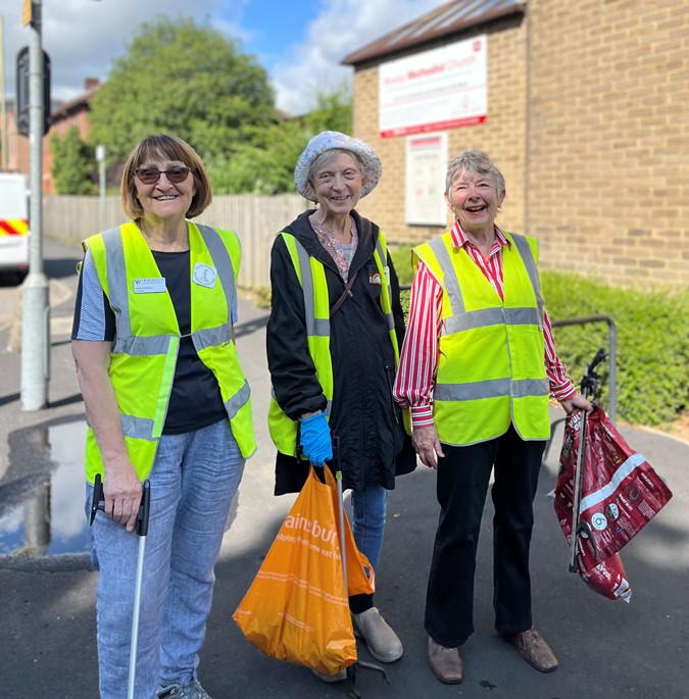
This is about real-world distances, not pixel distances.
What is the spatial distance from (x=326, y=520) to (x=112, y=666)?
31.5 inches

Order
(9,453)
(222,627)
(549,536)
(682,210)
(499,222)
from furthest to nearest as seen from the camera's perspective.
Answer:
(499,222), (682,210), (9,453), (549,536), (222,627)

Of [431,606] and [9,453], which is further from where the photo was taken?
[9,453]

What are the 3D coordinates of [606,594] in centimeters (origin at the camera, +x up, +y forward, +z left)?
(-95, 294, -102)

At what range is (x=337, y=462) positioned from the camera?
2.67 metres

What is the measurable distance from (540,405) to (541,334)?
278 mm

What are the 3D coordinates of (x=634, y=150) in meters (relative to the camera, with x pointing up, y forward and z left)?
(1.96, 7.45, -2.86)

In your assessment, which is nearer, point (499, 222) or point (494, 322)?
point (494, 322)

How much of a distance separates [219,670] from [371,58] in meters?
10.1

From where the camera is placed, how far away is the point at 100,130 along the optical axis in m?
39.6

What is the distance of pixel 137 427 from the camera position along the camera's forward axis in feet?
7.43

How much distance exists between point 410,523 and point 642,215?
4643mm

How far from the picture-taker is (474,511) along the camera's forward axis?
9.25 ft

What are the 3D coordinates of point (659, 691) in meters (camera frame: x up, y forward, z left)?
(-1.26, 2.79, -1.17)

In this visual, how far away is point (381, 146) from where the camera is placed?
11250mm

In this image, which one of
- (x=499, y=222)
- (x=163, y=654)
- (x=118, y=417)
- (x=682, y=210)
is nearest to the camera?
(x=118, y=417)

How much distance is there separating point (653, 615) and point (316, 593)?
166 cm

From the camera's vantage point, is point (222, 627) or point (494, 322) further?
point (222, 627)

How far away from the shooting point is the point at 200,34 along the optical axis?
40469 millimetres

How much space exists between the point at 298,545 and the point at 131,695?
2.30 ft

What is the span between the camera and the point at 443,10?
1082cm

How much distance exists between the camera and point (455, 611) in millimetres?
2896

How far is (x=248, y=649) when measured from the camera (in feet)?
10.1
